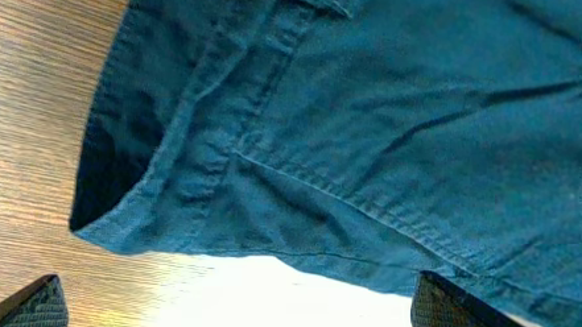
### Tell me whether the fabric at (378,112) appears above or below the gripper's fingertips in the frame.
above

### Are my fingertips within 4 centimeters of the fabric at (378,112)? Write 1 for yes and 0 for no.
0

